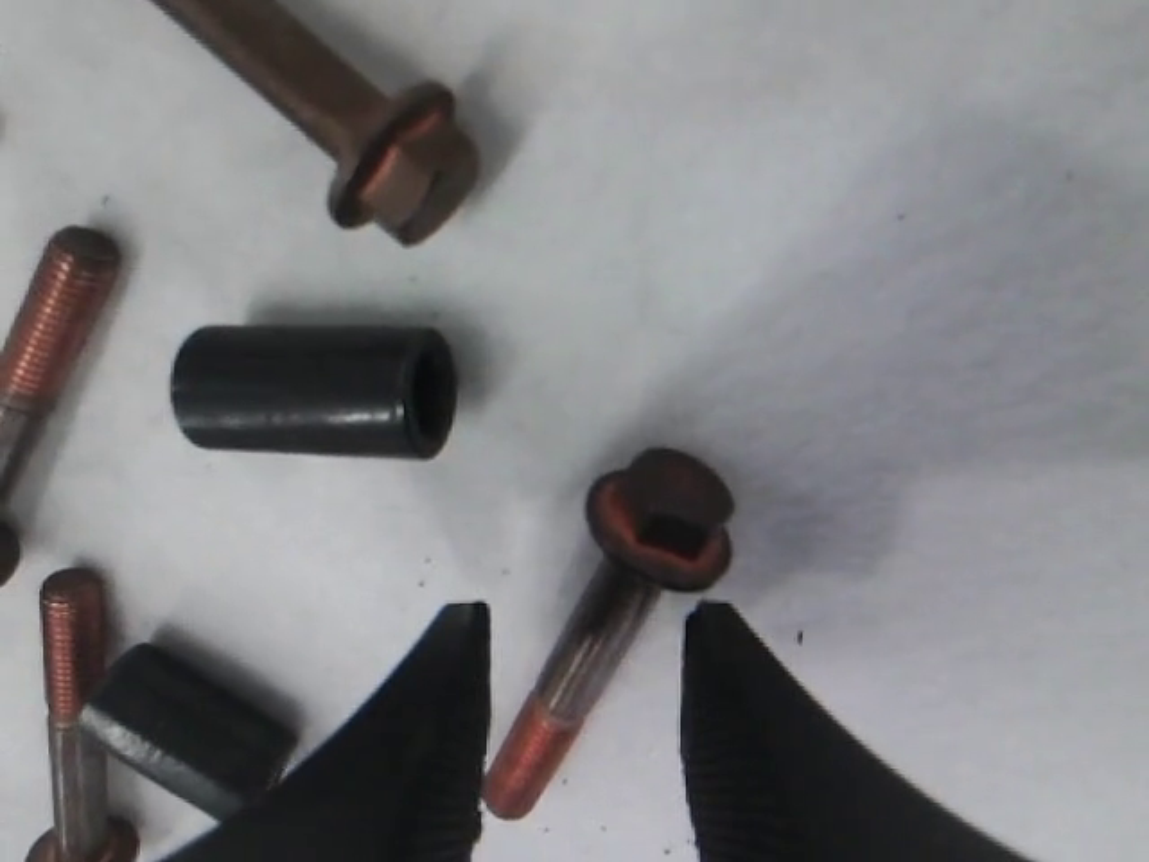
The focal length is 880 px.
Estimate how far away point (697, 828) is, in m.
0.106
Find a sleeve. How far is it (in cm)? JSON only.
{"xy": [315, 388], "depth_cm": 11.4}
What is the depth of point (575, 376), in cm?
12.1
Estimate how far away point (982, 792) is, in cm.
13.0
